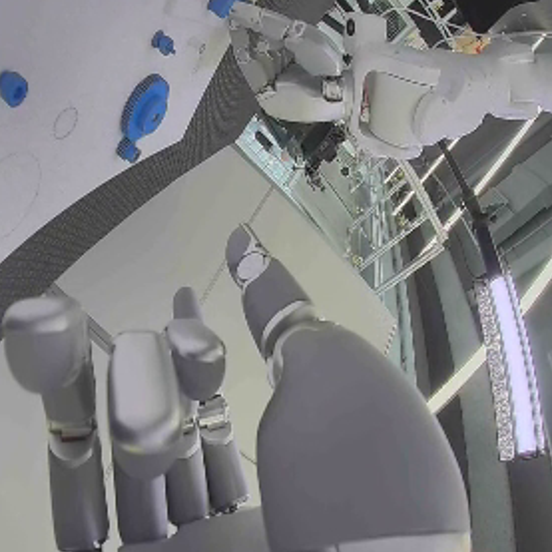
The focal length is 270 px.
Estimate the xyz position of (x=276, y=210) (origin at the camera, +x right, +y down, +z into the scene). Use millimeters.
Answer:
(2, -295, 1519)

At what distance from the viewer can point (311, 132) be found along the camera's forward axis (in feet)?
6.791

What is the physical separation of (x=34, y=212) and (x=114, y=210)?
18.9 cm

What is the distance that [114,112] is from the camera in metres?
0.222

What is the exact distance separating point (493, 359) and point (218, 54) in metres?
0.737

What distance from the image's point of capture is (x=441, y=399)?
138.7 cm

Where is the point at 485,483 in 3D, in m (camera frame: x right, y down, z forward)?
(1.664, 1.153, 1.454)

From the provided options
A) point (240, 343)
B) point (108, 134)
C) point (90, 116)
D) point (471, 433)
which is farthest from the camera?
point (471, 433)

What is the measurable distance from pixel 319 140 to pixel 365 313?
1.110 metres

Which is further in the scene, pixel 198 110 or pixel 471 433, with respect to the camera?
pixel 471 433

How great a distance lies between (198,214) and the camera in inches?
53.17

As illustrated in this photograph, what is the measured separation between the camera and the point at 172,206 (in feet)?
4.214

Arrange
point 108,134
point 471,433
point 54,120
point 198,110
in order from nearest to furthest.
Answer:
point 54,120 → point 108,134 → point 198,110 → point 471,433

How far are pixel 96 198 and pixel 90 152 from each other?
0.087 metres

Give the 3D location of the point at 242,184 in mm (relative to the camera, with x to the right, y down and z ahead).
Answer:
(-177, -401, 1452)

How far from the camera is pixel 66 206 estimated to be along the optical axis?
0.767 feet

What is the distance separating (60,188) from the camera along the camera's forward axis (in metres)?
0.206

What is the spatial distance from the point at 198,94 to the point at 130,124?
0.161 metres

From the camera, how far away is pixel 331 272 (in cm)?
165.2

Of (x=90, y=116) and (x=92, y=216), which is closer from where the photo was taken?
(x=90, y=116)

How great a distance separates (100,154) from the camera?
24.2 cm

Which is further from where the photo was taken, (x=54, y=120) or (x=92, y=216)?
(x=92, y=216)

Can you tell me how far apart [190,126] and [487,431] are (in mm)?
2501
